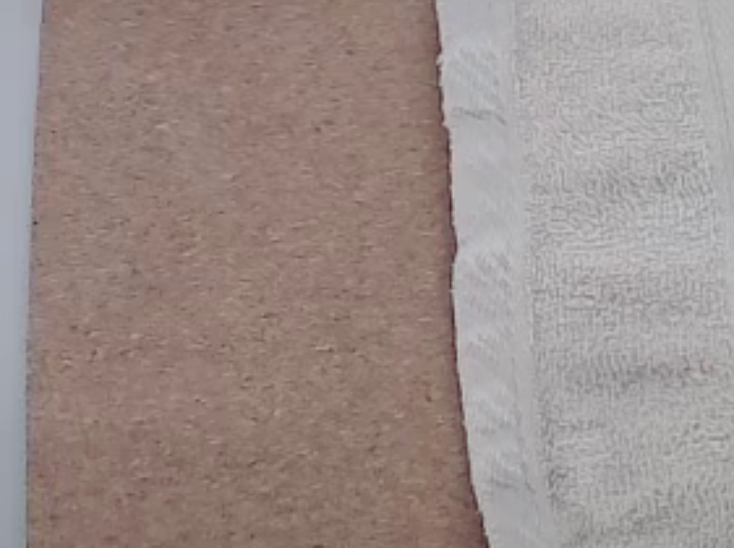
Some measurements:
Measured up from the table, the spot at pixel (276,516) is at 0.000 m.
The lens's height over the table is 0.291 m.
